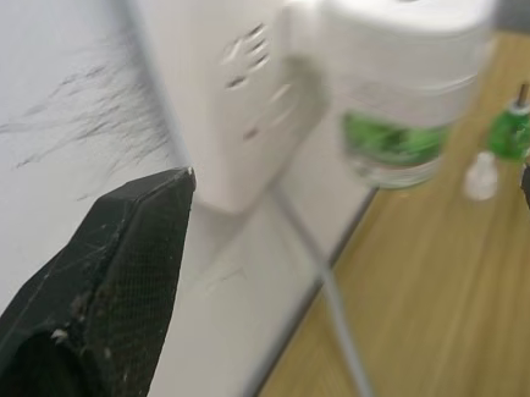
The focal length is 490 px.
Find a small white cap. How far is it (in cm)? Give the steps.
Pixel: (481, 177)
Edges: (481, 153), (481, 199)
Apparent size = 199 - 153 = 46 px
Physical size ~ 4.1 cm
Depth = focal length * physical size / apparent size = 490 * 4.1 / 46 = 43.7 cm
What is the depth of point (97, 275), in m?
0.062
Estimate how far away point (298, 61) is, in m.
0.209
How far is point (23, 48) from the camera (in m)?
0.130
